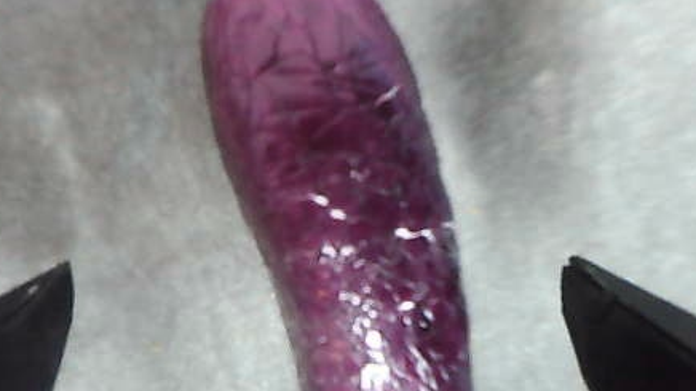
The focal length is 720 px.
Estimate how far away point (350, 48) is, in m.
0.128
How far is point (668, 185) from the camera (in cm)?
18.3
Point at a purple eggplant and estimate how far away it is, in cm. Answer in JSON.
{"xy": [324, 138], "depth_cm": 12.5}
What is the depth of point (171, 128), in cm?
15.8
